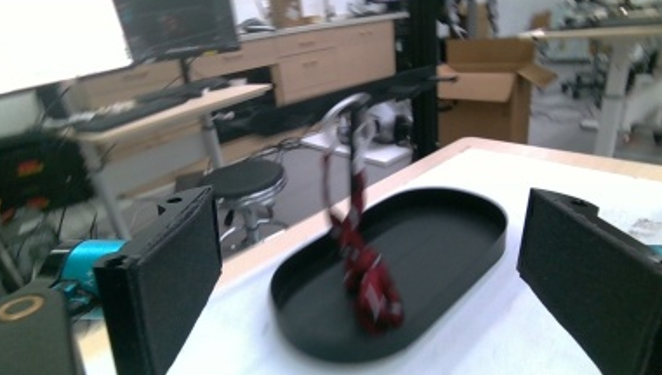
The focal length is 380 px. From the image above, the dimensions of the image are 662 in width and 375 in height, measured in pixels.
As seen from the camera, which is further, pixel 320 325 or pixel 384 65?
pixel 384 65

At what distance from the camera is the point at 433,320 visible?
32.5 cm

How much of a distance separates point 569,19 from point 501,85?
52.9 centimetres

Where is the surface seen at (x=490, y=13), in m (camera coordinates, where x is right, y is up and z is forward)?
(1.505, 1.646, 3.536)

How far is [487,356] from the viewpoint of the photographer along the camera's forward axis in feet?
0.963

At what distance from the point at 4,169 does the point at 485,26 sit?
389.5 cm

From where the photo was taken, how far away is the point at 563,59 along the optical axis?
14.621 ft

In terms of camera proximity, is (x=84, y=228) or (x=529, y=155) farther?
(x=84, y=228)

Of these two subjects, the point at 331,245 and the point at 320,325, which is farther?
the point at 331,245

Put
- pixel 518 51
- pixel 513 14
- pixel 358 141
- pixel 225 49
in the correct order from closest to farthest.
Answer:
pixel 358 141 < pixel 225 49 < pixel 518 51 < pixel 513 14

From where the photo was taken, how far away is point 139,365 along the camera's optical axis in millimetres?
67

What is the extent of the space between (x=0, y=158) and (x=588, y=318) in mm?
2790

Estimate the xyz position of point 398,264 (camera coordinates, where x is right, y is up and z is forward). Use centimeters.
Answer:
(7.4, -8.4, 41.2)

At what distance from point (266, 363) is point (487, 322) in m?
0.192

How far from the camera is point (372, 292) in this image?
314mm

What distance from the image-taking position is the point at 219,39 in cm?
182.8

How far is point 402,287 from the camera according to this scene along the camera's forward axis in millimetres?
378

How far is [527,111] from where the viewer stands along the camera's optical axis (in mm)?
2114

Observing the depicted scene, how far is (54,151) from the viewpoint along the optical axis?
223.0 cm

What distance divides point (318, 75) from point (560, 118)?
6.234 feet

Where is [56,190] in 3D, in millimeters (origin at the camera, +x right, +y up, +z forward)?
(-1674, -16, 2286)

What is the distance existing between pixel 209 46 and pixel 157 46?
244 millimetres

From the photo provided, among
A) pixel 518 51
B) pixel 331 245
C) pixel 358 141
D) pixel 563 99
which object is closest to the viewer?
pixel 358 141
